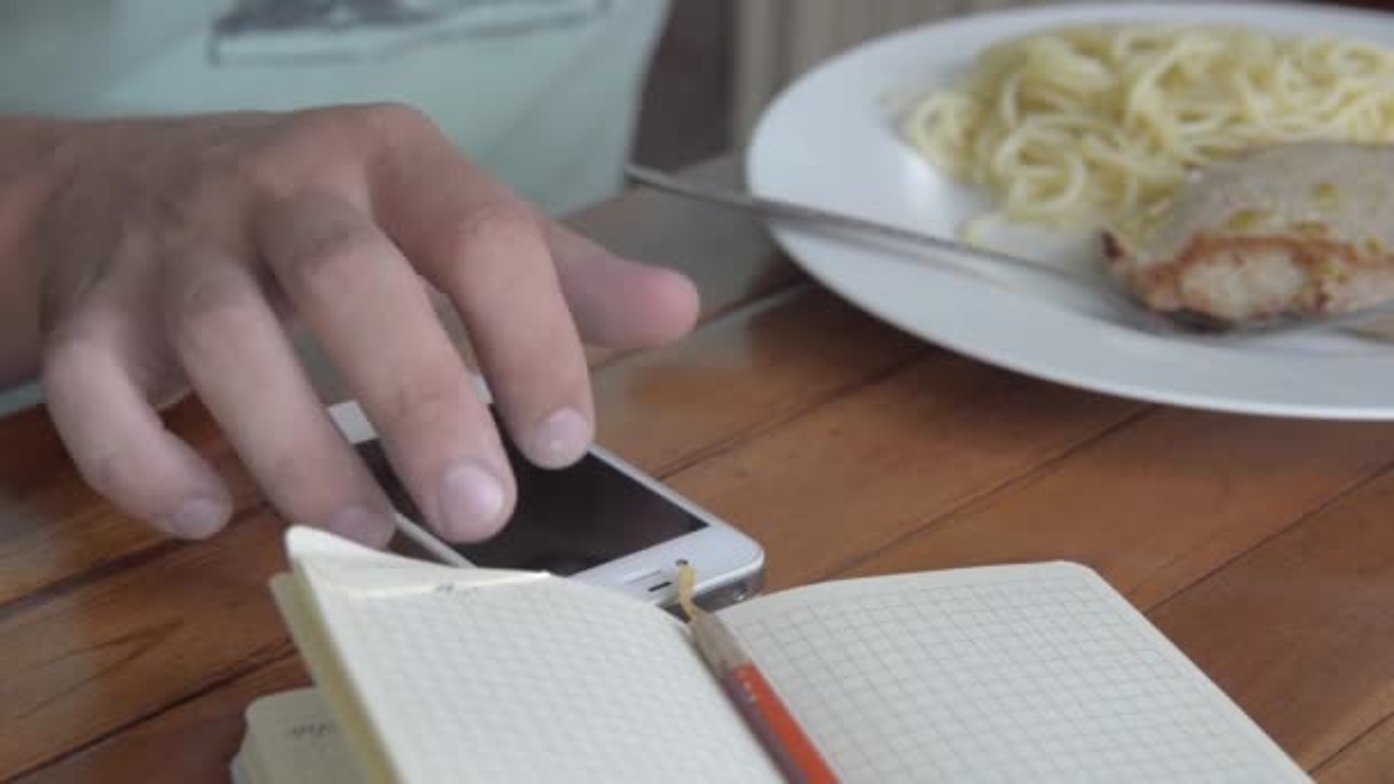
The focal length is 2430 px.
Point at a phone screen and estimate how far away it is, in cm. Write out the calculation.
Position in the image: (560, 516)
Opposite edges: (390, 498), (702, 526)
Apparent span = √((702 - 390)² + (526 - 498)²) = 313 px
Physical span ≈ 7.1 cm
Depth = focal length · physical span / apparent span = 2430 · 7.1 / 313 = 55.1 cm
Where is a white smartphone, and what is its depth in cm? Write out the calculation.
Position in the image: (583, 526)
Opposite edges: (331, 416), (762, 571)
Apparent span = √((762 - 331)² + (571 - 416)²) = 458 px
Physical span ≈ 10.2 cm
Depth = focal length · physical span / apparent span = 2430 · 10.2 / 458 = 54.1 cm
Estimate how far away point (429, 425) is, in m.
0.47
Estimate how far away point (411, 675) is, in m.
0.42
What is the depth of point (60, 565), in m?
0.56
